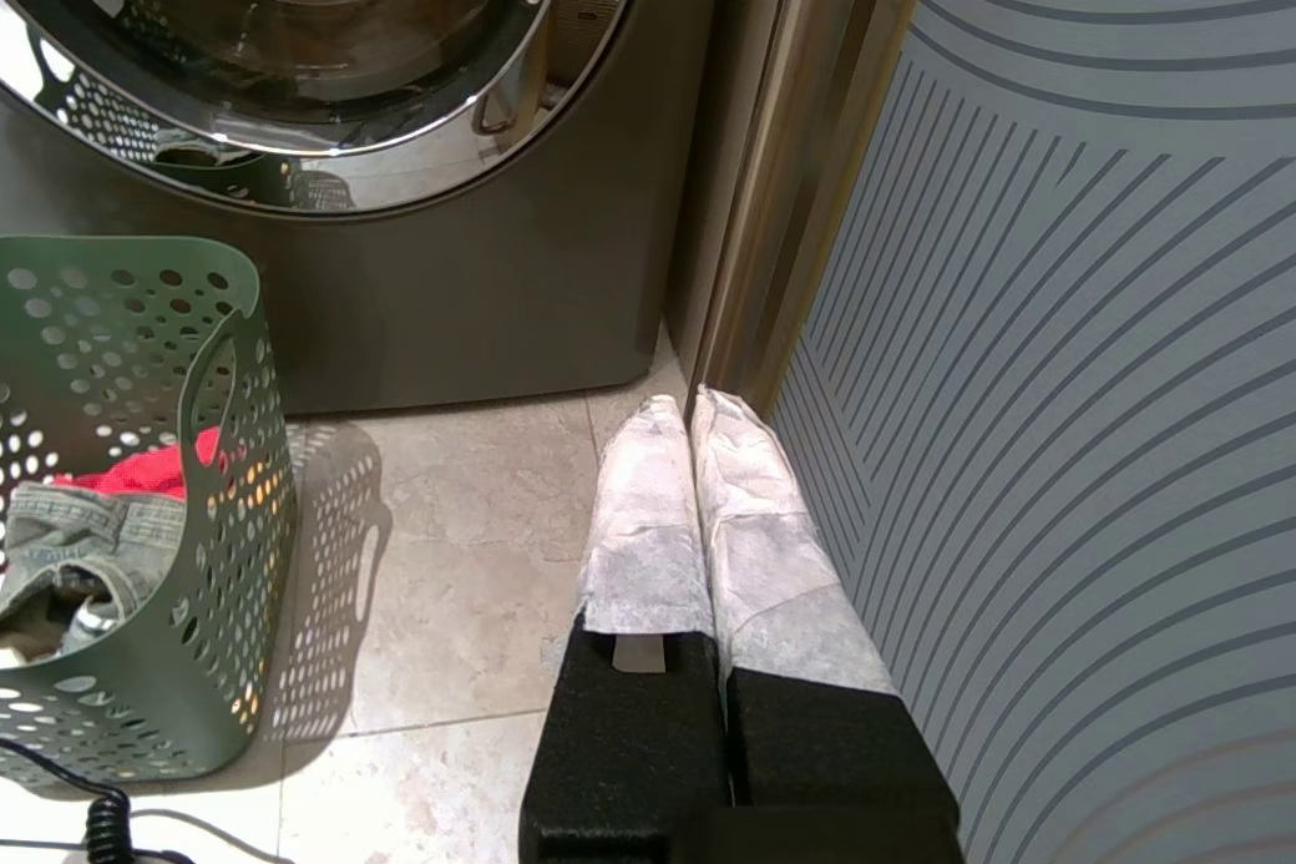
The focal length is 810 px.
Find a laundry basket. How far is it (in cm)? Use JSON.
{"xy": [50, 353], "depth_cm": 72.2}
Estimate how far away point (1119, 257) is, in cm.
24.0
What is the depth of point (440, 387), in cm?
92.9
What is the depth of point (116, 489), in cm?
76.8
